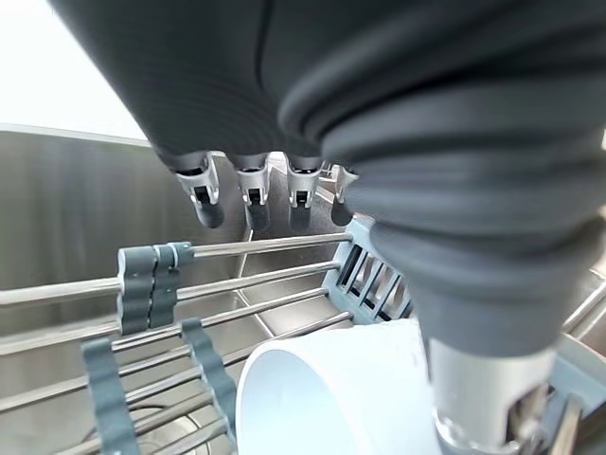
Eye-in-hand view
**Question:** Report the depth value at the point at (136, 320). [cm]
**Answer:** Approx. 20.4 cm.

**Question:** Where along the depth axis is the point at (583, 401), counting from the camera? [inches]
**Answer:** Approx. 6.6 in.

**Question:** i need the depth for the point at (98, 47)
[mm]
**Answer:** Approx. 56 mm.

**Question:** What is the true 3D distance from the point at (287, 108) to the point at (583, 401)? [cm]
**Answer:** Approx. 22.9 cm.

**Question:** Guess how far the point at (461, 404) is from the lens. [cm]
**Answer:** Approx. 7.1 cm.

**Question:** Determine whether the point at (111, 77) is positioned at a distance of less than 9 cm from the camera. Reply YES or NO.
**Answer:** YES.

